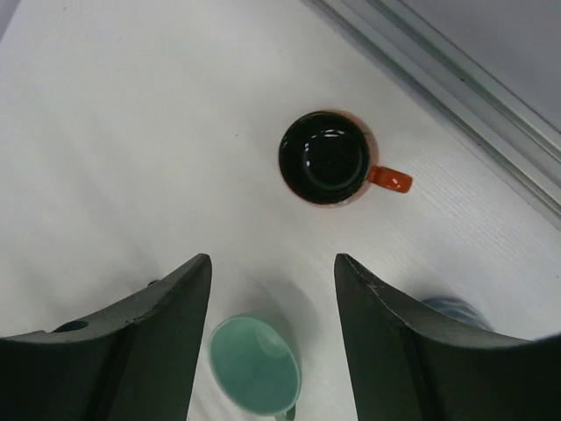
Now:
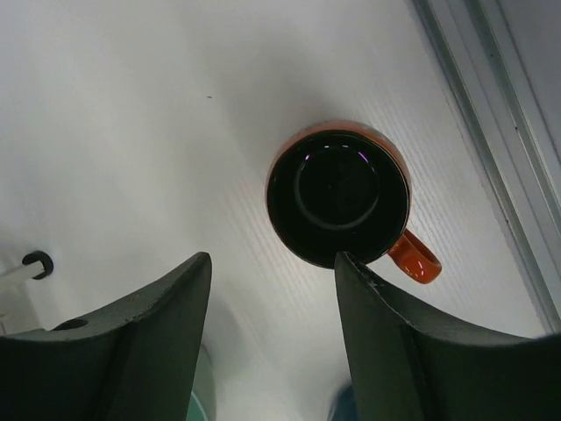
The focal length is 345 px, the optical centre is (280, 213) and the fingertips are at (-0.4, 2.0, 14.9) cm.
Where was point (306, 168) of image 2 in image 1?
[308, 156]
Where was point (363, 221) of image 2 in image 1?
[357, 176]
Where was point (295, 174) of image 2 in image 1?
[302, 162]
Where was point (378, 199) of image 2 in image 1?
[362, 158]
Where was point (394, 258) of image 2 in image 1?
[376, 182]
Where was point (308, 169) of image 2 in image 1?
[310, 156]
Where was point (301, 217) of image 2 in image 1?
[317, 188]
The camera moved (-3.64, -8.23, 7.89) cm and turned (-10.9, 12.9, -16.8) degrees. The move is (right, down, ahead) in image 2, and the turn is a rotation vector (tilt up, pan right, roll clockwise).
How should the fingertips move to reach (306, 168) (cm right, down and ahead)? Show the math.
In image 1: (308, 156)
Lens distortion: small
Corrected for the turn = (308, 156) rotated by (10.9, -12.9, 16.8) degrees = (256, 86)
Shift in y = 86 - 168 = -82 px
Pixels from centre = 86 - 213 = -127 px
Depth = (focal length * move down - pixels from centre * move ahead) / shift = (345 * (-8.23) - (-127) * 7.89) / (-82) = (-2839.35 - (-1002.03)) / (-82) = -1837.32 / (-82) = 22.4 cm
Right of the camera = (x - centre x) * depth / focal length = (306 - 280) * 22.4 / 345 = 1.7 cm
Down from the camera = (y - centre y) * depth / focal length = (168 - 213) * 22.4 / 345 = -2.9 cm
From the fingertips = (right, down, depth) - fingertips = (1.7, -2.9, 22.4) - (-0.4, 2.0, 14.9) = (2.1, -4.9, 7.5) cm
Between the fingers? no
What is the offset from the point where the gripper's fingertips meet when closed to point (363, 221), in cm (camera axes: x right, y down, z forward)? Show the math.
In image 1: (357, 176)
Lens distortion: small
Corrected for the turn = (357, 176) rotated by (10.9, -12.9, 16.8) degrees = (297, 123)
Shift in y = 123 - 221 = -98 px
Pixels from centre = 123 - 213 = -90 px
Depth = (focal length * move down - pixels from centre * move ahead) / shift = (345 * (-8.23) - (-90) * 7.89) / (-98) = (-2839.35 - (-710.1)) / (-98) = -2129.25 / (-98) = 21.7 cm
Right of the camera = (x - centre x) * depth / focal length = (363 - 280) * 21.7 / 345 = 5.2 cm
Down from the camera = (y - centre y) * depth / focal length = (221 - 213) * 21.7 / 345 = 0.5 cm
From the fingertips = (right, down, depth) - fingertips = (5.2, 0.5, 21.7) - (-0.4, 2.0, 14.9) = (5.6, -1.5, 6.8) cm
Between the fingers? no
